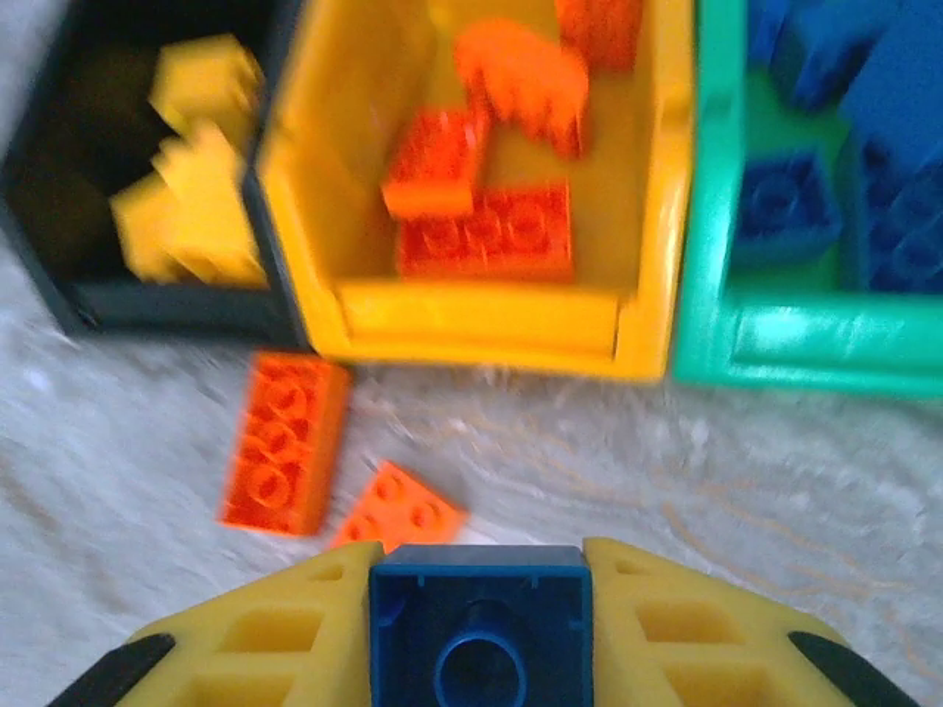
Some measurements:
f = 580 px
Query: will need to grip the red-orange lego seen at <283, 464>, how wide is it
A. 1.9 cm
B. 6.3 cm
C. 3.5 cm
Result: C
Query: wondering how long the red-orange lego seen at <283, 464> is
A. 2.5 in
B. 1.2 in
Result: A
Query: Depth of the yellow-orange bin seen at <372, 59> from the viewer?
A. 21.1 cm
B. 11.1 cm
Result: A
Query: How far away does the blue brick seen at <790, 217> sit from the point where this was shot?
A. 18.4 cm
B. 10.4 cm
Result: A
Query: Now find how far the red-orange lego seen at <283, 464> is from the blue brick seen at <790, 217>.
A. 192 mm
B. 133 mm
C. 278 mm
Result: A
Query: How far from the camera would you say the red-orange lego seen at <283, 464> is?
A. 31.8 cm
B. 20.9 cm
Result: B
